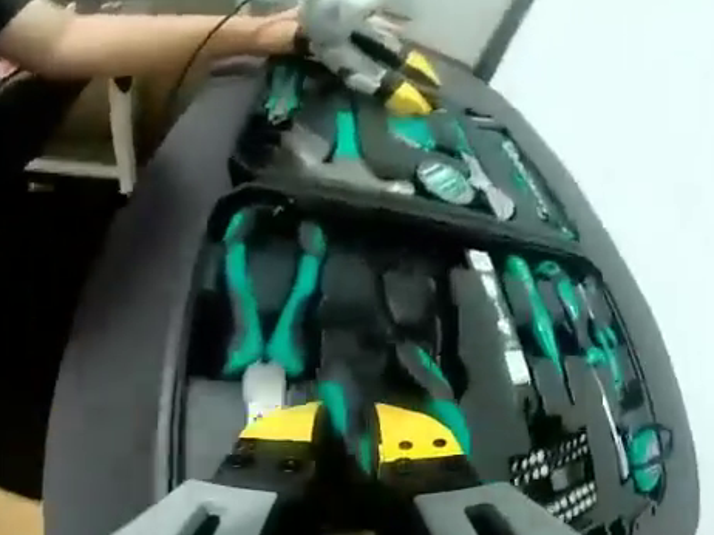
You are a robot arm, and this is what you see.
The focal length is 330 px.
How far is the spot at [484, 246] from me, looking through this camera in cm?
The spot at [484, 246] is at a depth of 24.2 centimeters.
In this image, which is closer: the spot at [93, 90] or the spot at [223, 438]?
The spot at [93, 90] and the spot at [223, 438] differ in depth, and the closer of them is the spot at [223, 438].
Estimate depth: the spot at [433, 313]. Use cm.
The camera's distance to the spot at [433, 313] comes out to 18.6 centimeters.
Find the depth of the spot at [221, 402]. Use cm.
Judging by eye, the spot at [221, 402] is 12.0 centimeters from the camera.
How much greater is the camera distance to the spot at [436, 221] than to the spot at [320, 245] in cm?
Depth-wise, the spot at [436, 221] exceeds the spot at [320, 245] by 3.8 centimeters.
